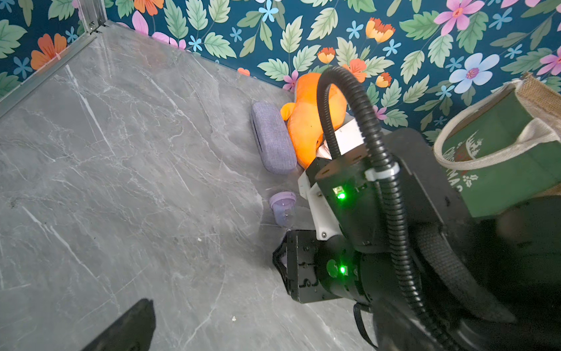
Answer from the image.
1. pixel column 240, row 195 further from lens than pixel column 226, row 299
Reply YES or NO.
YES
2. Say the depth of pixel column 41, row 8. Report lengths in cm.
37.2
3. In terms of depth, which comes first from the camera: pixel column 59, row 82 or pixel column 66, row 323?
pixel column 66, row 323
4. For this image, is pixel column 139, row 257 less than 10 centimeters away from the camera? Reply YES or NO.
NO
5. What's the z-distance of pixel column 254, row 260 from the camera? Report lengths in cm.
31.2
6. Judging from the image, how far is pixel column 226, row 299 from pixel column 59, row 82? Report lengths in cm.
41.8
7. Please determine how far apart pixel column 66, row 323 and pixel column 254, row 260 are. Report lengths in cm.
20.9
